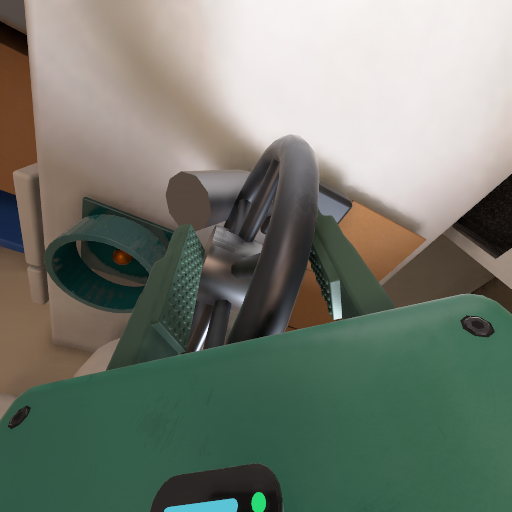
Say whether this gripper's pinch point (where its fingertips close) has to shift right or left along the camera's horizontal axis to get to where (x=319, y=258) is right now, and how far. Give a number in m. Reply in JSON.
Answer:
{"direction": "right", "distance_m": 0.030}

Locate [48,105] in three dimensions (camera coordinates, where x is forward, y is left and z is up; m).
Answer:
(0.273, 0.250, 0.181)

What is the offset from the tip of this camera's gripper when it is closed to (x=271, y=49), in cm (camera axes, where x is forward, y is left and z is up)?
(9.9, -2.4, 19.7)

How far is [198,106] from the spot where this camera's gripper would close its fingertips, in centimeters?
21.3

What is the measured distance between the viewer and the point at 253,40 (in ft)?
0.785

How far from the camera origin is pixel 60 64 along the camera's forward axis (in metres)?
0.251

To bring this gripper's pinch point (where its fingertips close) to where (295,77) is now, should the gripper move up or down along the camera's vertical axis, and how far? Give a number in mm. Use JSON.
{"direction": "up", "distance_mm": 179}

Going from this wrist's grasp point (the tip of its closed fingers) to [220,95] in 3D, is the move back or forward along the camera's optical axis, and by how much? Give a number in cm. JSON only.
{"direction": "forward", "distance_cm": 12.4}

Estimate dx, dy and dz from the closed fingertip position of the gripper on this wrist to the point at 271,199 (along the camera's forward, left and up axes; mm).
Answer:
(4, -18, 13)

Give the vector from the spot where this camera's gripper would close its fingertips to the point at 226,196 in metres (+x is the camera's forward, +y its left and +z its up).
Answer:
(0.075, 0.021, 0.034)

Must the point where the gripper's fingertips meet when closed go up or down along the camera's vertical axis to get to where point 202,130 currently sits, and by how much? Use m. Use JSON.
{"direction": "up", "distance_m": 0.136}

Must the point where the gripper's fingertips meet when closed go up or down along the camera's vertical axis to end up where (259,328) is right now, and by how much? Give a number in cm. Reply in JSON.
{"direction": "down", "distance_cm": 4.8}

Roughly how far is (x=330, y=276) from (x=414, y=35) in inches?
12.60

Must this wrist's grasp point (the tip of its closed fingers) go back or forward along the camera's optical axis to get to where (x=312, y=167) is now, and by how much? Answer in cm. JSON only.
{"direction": "back", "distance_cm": 5.0}

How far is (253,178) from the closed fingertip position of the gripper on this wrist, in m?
0.065

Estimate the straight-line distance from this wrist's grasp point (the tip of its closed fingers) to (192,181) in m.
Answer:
0.085

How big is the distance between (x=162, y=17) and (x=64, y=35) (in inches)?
4.17

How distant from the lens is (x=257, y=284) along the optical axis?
7.8 cm

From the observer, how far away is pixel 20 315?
0.595 m

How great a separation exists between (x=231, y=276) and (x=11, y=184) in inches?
30.79
